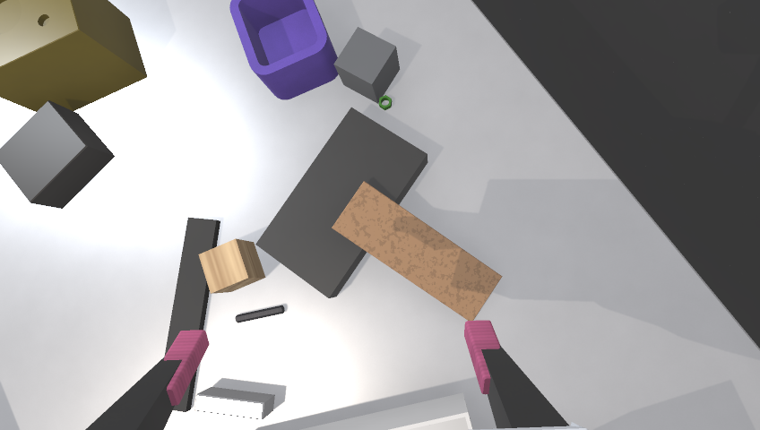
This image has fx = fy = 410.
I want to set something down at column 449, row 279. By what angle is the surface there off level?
14 degrees
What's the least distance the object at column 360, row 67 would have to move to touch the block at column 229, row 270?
148 millimetres
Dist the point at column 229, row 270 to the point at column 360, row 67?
176 millimetres
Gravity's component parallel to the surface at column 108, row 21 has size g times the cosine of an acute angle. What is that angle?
0 degrees
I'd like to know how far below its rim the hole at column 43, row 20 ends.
4 millimetres
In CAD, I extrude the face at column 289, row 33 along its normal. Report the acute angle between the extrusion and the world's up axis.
0 degrees
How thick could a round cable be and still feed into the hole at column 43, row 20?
10 millimetres
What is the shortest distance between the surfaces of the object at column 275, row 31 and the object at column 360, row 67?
9 millimetres
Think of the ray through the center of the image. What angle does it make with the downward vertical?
11 degrees
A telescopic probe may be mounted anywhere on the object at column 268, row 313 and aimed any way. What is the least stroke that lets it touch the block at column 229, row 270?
19 millimetres
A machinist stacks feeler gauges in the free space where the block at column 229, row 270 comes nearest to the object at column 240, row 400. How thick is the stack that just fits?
72 millimetres
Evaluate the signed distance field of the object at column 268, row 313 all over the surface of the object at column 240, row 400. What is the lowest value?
50 millimetres
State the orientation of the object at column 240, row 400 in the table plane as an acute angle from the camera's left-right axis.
4 degrees
